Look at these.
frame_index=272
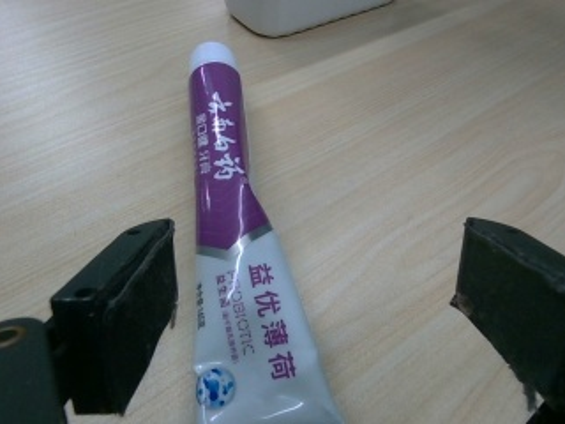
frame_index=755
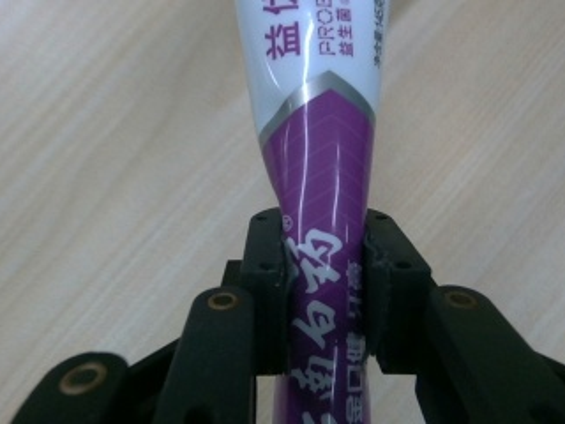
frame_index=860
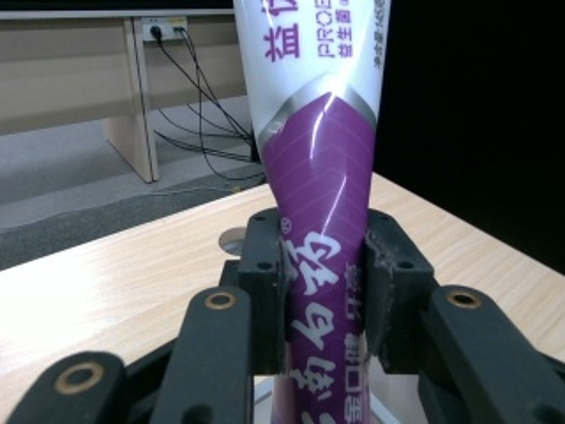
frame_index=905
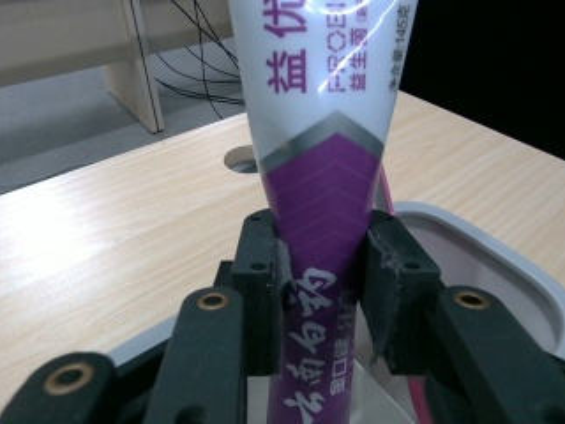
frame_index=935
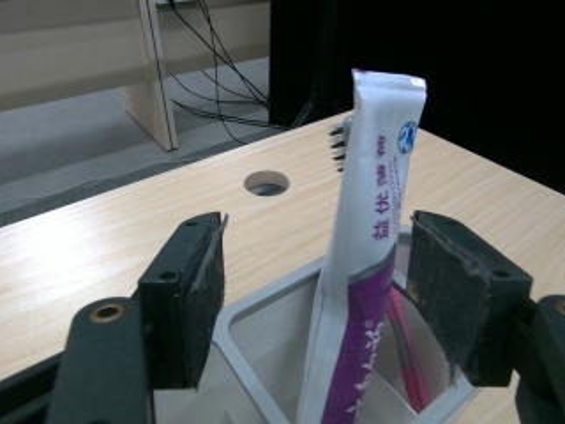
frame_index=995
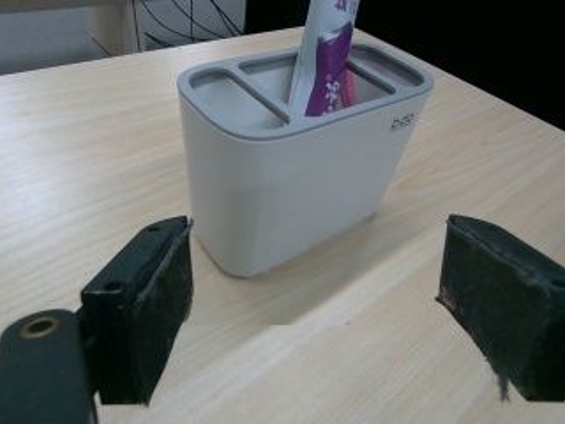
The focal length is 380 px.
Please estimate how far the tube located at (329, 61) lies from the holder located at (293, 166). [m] 0.078
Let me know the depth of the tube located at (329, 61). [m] 0.228
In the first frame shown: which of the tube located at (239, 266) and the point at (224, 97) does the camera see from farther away point at (224, 97)
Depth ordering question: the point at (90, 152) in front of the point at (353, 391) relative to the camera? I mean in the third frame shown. No.
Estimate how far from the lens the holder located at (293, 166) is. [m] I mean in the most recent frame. 0.195
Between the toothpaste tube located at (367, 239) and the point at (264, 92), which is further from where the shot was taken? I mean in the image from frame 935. point at (264, 92)
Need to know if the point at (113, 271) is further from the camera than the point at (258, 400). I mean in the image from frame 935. Yes.
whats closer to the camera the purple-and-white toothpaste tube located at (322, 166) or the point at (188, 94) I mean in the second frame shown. purple-and-white toothpaste tube located at (322, 166)
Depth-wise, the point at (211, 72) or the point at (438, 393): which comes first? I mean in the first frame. point at (438, 393)
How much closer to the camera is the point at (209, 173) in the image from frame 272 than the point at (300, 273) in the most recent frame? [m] 0.101
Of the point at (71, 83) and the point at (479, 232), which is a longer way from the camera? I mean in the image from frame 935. point at (71, 83)
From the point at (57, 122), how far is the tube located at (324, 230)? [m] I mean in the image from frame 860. 1.576
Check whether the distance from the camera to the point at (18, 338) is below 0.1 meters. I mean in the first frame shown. Yes.
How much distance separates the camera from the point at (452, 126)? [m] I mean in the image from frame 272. 0.224
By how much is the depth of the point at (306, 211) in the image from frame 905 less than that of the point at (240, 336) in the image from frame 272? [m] 0.040
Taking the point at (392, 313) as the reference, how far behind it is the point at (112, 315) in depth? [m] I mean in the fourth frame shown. 0.171
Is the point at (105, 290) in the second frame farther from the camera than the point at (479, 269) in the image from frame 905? Yes.
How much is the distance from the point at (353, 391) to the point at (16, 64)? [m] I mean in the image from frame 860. 1.530
